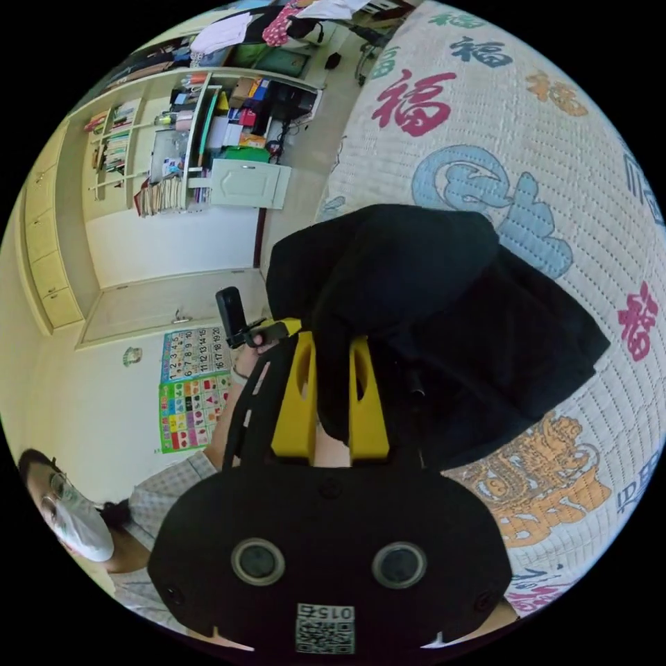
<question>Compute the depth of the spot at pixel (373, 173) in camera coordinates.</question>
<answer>0.197 m</answer>
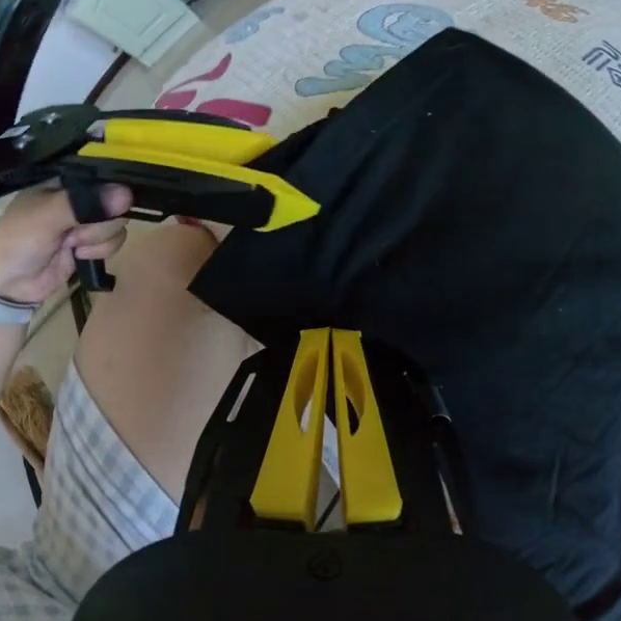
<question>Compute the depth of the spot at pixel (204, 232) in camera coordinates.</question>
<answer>0.240 m</answer>
